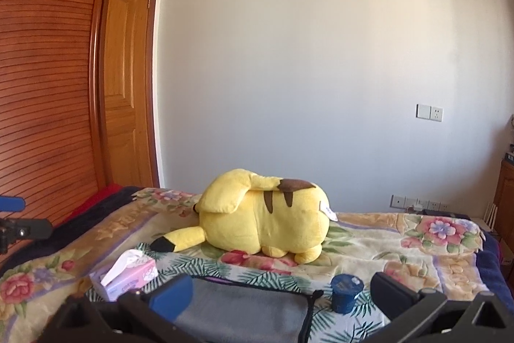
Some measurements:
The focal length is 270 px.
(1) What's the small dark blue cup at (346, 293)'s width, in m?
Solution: around 0.054 m
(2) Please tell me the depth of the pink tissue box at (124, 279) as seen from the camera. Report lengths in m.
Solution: around 0.500 m
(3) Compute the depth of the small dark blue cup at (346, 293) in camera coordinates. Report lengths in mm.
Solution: around 489 mm
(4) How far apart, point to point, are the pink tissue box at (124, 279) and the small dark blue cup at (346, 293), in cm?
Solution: around 46.6 cm
